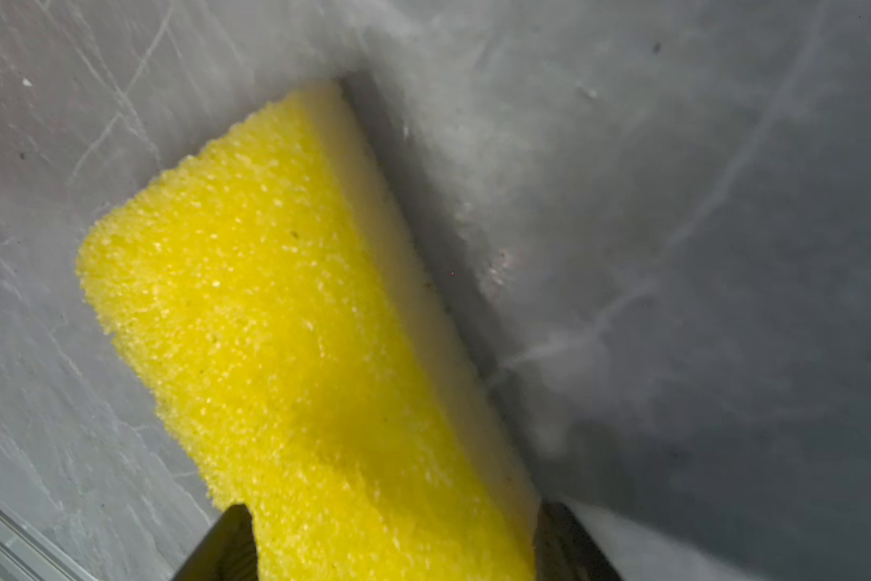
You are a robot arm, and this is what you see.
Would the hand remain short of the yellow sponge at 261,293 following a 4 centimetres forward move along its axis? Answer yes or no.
no
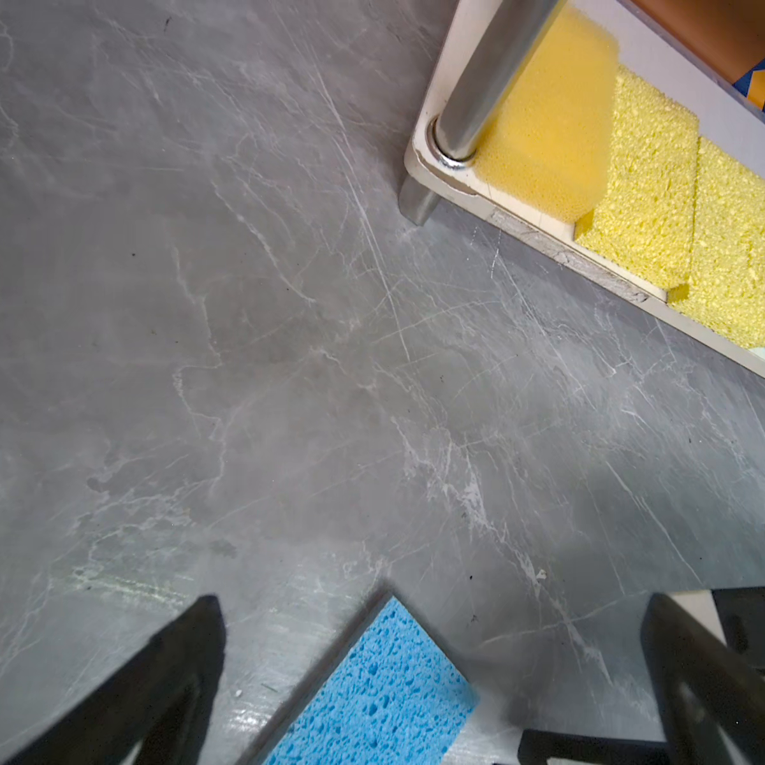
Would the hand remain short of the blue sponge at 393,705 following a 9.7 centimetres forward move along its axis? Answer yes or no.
no
